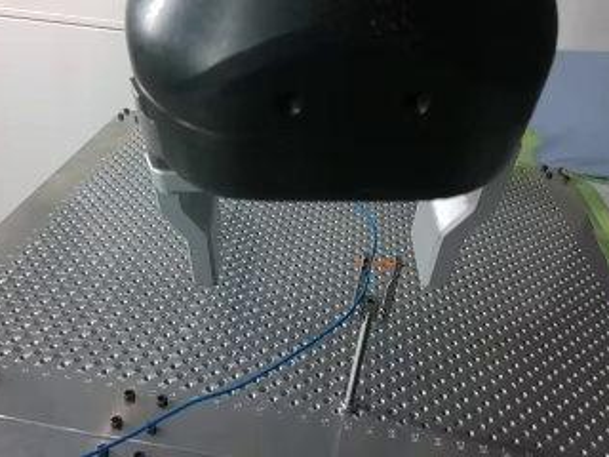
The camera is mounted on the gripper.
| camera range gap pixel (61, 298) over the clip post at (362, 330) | 129 millimetres |
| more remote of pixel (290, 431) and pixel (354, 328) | pixel (354, 328) |
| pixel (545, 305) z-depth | 706 millimetres |
